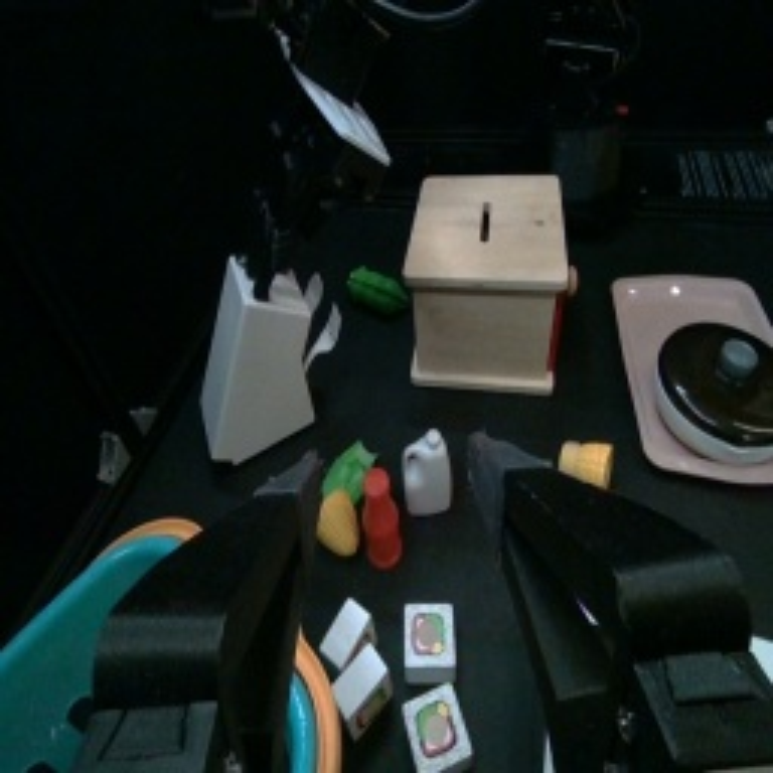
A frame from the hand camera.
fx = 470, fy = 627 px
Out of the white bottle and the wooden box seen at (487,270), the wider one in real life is the wooden box.
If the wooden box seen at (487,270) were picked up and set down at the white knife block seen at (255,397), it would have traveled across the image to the left.
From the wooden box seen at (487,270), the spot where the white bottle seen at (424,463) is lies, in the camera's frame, 6 cm to the left, 13 cm down and 5 cm back.
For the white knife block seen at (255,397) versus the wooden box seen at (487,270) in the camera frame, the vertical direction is down.
